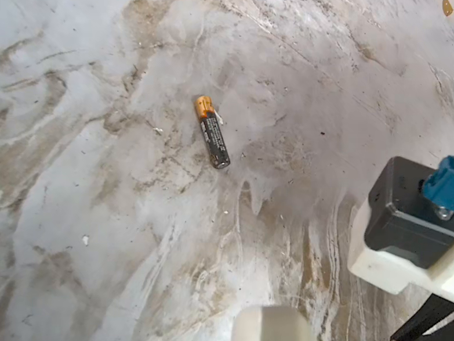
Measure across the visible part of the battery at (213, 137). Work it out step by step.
True size ≈ 4.5 cm
Opposite edges: (201, 96), (222, 167)
Apparent size = √((222 - 201)² + (167 - 96)²) = 74 px
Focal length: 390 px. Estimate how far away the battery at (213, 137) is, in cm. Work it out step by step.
Depth = focal length × true size / apparent size = 390 × 4.5 / 74 = 23.7 cm
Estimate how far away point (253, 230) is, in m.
0.24
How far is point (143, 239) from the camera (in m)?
0.19
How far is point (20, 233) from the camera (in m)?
0.17
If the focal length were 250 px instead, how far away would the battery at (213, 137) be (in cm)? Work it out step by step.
Depth = focal length × true size / apparent size = 250 × 4.5 / 74 = 15.2 cm
